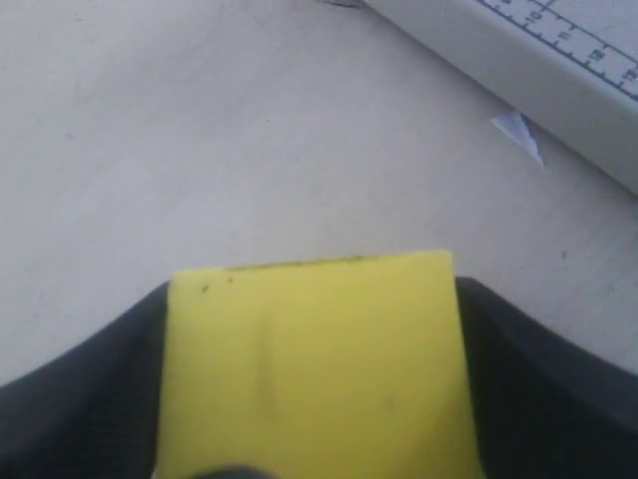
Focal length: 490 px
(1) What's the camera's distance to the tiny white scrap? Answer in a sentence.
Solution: The tiny white scrap sits about 17.0 centimeters away.
